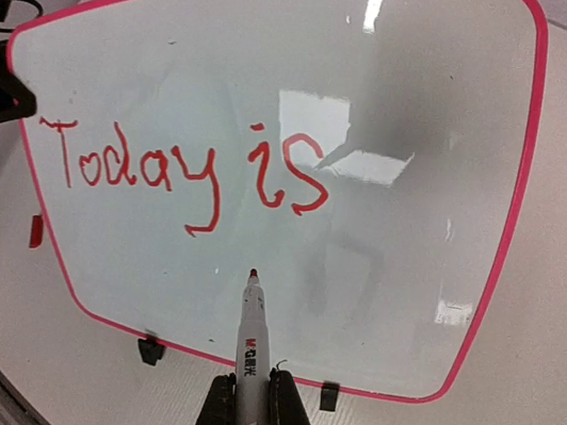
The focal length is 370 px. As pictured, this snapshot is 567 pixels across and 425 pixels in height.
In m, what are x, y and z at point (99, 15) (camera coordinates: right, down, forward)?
(-0.112, -0.123, 0.184)

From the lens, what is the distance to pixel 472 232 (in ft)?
0.616

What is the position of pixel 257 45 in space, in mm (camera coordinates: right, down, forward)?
(-12, -85, 173)

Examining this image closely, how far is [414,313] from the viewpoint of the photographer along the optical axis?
0.727 feet

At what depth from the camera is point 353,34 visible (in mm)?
159

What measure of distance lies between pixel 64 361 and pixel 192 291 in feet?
0.722

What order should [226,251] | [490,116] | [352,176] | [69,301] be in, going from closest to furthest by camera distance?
1. [490,116]
2. [352,176]
3. [226,251]
4. [69,301]

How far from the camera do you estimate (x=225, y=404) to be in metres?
0.075

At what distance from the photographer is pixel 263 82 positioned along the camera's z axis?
7.17 inches

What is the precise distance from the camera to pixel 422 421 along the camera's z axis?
10.52 inches

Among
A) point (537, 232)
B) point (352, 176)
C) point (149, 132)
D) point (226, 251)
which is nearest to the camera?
point (352, 176)

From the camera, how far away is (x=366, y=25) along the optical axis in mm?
155

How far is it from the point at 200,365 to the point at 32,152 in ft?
0.803

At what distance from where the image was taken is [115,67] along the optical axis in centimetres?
20.0

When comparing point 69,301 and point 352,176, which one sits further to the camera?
point 69,301

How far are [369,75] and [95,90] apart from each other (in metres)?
0.173

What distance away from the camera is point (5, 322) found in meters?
0.368

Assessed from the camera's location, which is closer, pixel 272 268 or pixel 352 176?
pixel 352 176

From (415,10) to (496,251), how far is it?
13.8 centimetres

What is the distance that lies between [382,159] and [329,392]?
7.36 inches

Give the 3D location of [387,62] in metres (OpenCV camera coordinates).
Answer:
(0.051, -0.071, 0.161)

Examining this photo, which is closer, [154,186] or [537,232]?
[154,186]

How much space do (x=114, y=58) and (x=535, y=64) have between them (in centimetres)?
23.6
